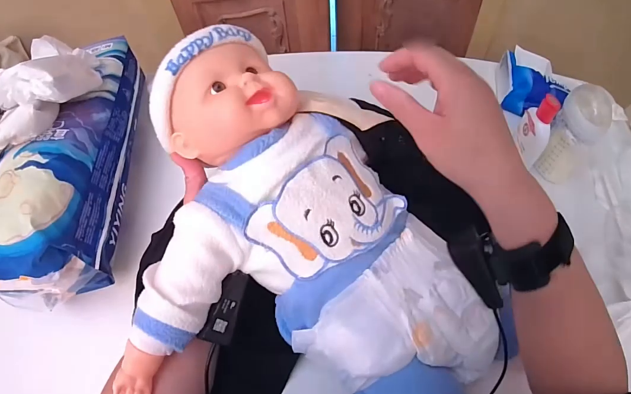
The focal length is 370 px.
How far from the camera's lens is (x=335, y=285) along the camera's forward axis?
0.968 ft

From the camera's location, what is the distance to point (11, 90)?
299 millimetres

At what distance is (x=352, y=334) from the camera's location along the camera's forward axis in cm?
29.2

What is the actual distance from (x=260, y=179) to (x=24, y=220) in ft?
0.790

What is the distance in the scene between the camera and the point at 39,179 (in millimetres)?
301

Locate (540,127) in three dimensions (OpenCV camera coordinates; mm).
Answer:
(292, -98, 401)

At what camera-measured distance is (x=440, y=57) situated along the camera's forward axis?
247 mm

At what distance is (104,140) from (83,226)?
11.8 cm

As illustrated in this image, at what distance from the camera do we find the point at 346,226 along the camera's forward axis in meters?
0.298

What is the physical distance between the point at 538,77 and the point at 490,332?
1.334 ft

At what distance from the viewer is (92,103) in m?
0.396

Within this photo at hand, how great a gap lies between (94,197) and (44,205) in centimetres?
6.7

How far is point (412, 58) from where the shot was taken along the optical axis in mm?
259

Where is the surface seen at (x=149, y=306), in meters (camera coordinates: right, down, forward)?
(-0.128, 0.084, 0.254)

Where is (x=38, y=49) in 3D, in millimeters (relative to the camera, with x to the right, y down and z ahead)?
(-396, -247, 401)

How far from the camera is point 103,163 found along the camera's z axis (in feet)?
1.237
